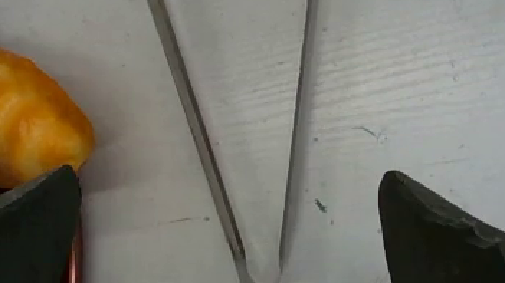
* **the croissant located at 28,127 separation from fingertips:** 13.4 cm
